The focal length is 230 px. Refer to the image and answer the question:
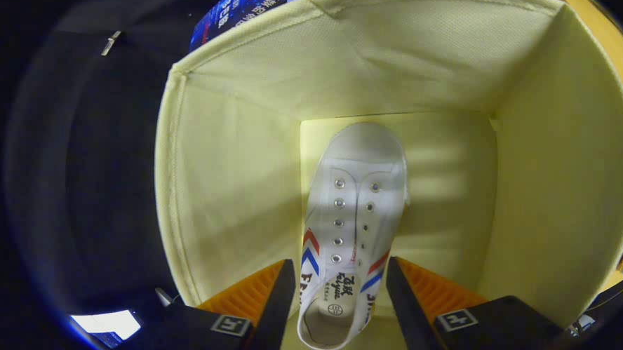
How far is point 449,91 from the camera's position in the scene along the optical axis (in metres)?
0.139

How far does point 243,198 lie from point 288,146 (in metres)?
0.081

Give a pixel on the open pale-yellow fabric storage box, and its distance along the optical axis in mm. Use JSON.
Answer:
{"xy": [236, 193], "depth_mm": 180}

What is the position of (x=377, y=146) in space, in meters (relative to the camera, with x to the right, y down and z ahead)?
(0.055, -0.027, 0.187)

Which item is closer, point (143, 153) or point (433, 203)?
point (433, 203)

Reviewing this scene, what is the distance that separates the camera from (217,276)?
0.513 ft

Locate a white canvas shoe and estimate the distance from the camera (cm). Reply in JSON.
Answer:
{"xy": [352, 193], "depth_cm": 18.7}

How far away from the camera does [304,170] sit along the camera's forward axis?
253 mm

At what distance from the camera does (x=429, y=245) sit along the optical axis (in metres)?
0.200

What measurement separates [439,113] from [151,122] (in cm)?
81.6

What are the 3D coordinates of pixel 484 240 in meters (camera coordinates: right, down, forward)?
(0.169, 0.076, 0.172)

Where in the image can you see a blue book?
(243, 3)

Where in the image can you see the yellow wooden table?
(615, 52)

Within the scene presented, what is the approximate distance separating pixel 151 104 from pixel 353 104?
758 mm

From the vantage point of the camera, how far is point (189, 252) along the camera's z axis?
0.138 meters

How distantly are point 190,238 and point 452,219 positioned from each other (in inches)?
8.86

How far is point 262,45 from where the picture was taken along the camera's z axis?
10.0cm

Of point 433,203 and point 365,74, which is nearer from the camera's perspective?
point 365,74

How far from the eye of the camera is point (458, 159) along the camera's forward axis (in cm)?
18.2

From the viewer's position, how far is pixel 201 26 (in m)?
0.355

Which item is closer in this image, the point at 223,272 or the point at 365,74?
the point at 365,74
